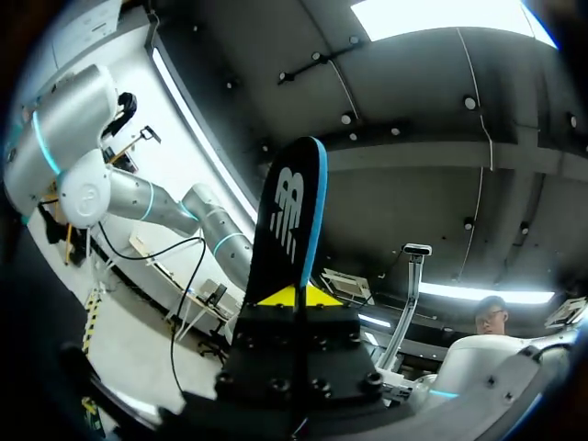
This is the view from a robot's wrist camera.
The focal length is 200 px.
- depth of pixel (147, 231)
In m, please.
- The camera sees pixel (147, 231) at a depth of 2.223 m.
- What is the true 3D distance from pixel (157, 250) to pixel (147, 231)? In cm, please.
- In the real scene, pixel (157, 250) and pixel (147, 231) are separated by 32.4 cm, point to point.
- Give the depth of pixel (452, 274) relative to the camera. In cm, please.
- Pixel (452, 274) appears at a camera distance of 233.5 cm.
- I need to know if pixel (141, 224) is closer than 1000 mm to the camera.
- no
